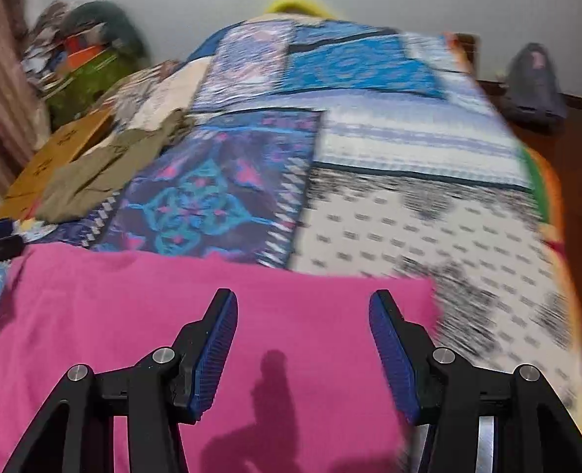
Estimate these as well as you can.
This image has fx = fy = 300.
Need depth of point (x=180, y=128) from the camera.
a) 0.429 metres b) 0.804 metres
a
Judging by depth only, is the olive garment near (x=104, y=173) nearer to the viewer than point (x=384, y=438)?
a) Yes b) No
b
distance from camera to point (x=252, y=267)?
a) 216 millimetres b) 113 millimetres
a
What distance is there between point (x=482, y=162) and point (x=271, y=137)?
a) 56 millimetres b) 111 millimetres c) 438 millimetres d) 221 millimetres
d
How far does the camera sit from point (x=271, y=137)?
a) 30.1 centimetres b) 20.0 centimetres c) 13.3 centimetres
a
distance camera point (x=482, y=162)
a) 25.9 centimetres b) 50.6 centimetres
a
